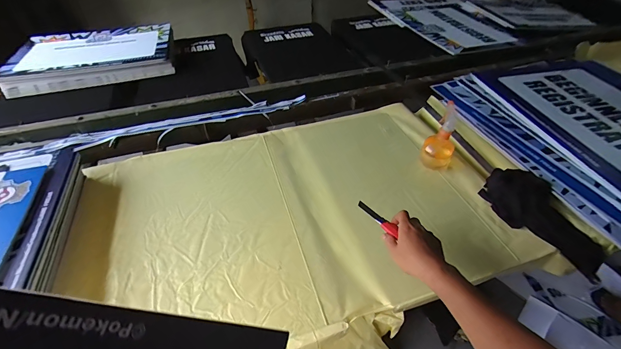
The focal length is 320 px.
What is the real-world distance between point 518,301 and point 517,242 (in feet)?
3.416

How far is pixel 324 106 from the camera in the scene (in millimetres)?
1034

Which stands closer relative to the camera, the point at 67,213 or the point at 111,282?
the point at 111,282

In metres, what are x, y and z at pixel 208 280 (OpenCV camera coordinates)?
(-0.201, 0.210, 0.627)

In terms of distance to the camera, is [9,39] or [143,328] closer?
[143,328]

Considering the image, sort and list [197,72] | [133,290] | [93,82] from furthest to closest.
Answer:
[197,72]
[93,82]
[133,290]

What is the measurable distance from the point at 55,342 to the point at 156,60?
127.2 cm

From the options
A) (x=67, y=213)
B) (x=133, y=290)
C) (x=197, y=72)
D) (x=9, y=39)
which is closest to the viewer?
(x=133, y=290)

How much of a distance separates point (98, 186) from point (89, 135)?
0.553 ft

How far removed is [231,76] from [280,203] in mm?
774

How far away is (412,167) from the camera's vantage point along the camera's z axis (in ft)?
2.781

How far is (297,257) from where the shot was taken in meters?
0.664

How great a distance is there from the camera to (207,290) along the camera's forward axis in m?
0.614

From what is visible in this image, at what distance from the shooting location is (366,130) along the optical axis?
96.2 centimetres

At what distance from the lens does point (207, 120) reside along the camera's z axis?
3.119 ft

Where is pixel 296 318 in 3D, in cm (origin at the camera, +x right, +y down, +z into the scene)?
(-2.5, 26.0, 57.3)

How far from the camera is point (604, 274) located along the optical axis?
1.424m

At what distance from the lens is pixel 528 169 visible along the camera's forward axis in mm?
774

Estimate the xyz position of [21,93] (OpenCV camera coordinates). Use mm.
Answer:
(-1038, -291, 1139)

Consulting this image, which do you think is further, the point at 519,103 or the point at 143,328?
the point at 519,103

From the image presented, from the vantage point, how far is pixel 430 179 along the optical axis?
809 mm

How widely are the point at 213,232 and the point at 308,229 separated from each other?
212mm

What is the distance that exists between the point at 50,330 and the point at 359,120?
0.918 meters
